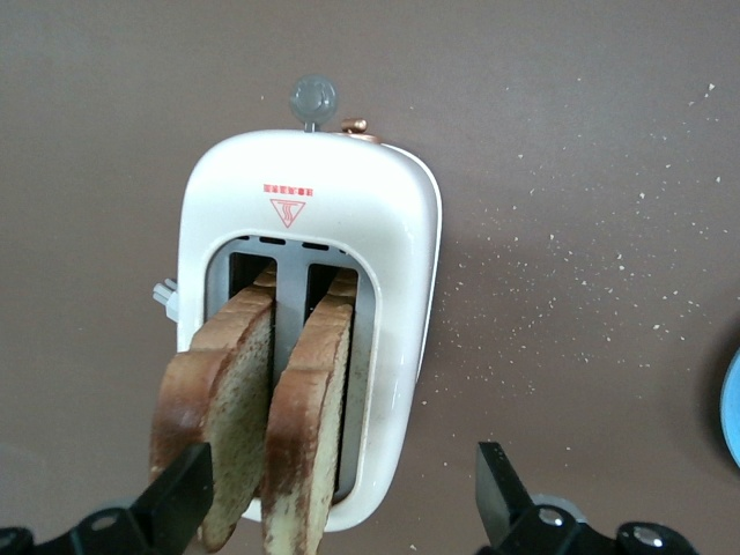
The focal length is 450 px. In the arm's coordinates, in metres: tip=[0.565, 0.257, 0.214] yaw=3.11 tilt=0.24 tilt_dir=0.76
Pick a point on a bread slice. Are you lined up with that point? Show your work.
Bread slice: at (304, 422)
Going straight down, the gripper lands at: (374, 375)
Error right in the picture ≈ -0.013 m
Error up in the picture ≈ 0.014 m (measured parallel to the ground, though from here the point appears below the landing spot)
Picture right, in the arm's axes = (cos(yaw), sin(yaw)) = (cos(3.11), sin(3.11)) = (-1.000, 0.032)
Picture up, in the arm's axes = (-sin(yaw), cos(yaw)) = (-0.032, -1.000)
Move = error right × picture right + error up × picture up = -0.013 × (-1.000, 0.032) + 0.014 × (-0.032, -1.000) = (0.013, -0.014) m
Goal = tip + move = (0.565, 0.257) + (0.013, -0.014) = (0.578, 0.243) m
Distance to move = √(0.013² + (-0.014)²) = 0.019 m
Lined up (within 0.02 m)? 0.019 < 0.02, so yes
